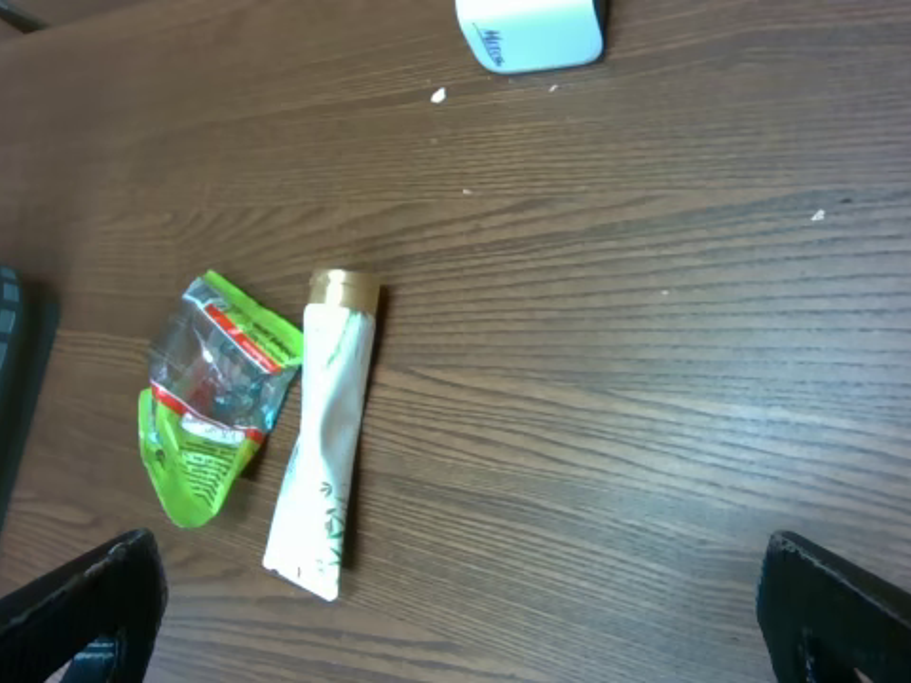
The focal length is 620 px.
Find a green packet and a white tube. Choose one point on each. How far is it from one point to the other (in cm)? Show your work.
Green packet: pixel (224, 359), depth ≈ 46.0 cm
White tube: pixel (338, 315), depth ≈ 40.7 cm
Offset across the image ≈ 10.1 cm
Depth offset = 46.0 - 40.7 = 5.3 cm
Straight-line distance = √(offset across the image² + depth offset²) = √(10.1² + 5.3²) = 11.4 cm
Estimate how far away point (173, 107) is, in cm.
61.2
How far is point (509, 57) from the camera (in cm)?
41.5
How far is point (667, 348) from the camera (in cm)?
34.8
